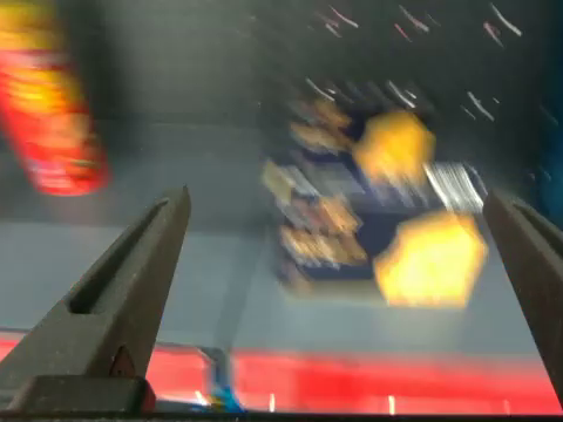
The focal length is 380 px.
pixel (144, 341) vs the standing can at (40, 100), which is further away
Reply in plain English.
Of pixel (144, 341) and the standing can at (40, 100), the one with the larger depth is the standing can at (40, 100).
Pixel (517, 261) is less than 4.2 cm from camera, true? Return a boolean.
false
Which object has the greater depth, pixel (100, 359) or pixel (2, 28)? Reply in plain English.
Out of pixel (100, 359) and pixel (2, 28), the one further from the camera is pixel (2, 28).
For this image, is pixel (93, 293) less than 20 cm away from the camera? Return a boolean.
true
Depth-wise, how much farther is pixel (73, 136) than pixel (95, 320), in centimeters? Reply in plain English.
Relative to pixel (95, 320), pixel (73, 136) is further back by 40.1 cm.
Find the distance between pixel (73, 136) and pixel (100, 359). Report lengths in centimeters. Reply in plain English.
Straight-line distance, pixel (73, 136) to pixel (100, 359): 47.4 cm.
